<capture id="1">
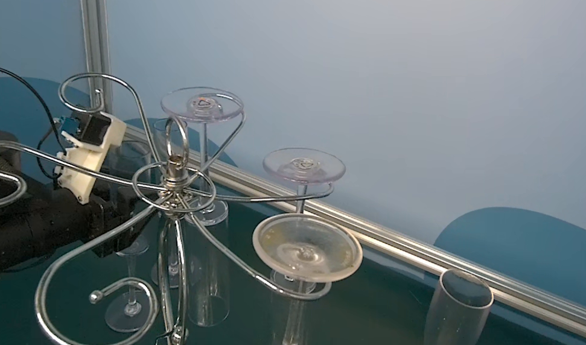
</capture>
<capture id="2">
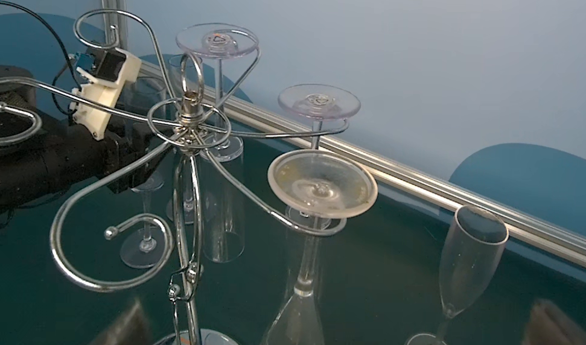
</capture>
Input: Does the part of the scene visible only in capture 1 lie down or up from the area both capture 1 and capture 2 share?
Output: Up.
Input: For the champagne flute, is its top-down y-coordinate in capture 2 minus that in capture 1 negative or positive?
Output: Negative.
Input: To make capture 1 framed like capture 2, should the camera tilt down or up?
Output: Down.
